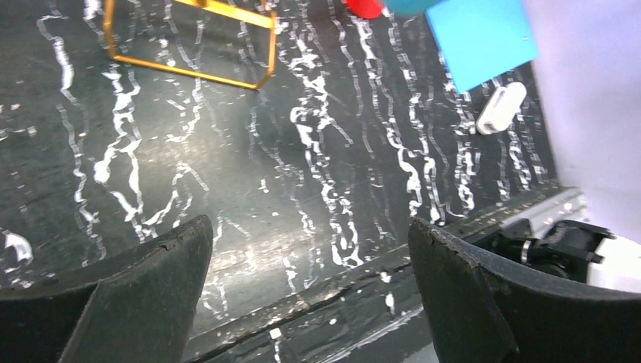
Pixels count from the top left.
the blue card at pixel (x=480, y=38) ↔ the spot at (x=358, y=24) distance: 25.3 centimeters
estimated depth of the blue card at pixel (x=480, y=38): 56.3 centimeters
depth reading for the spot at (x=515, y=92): 54.7 centimeters
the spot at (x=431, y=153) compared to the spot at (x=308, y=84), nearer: the spot at (x=308, y=84)
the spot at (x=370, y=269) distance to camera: 43.8 centimeters
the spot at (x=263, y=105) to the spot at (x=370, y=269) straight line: 25.2 centimeters
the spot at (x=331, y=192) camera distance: 41.7 centimeters
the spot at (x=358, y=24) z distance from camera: 45.6 centimeters
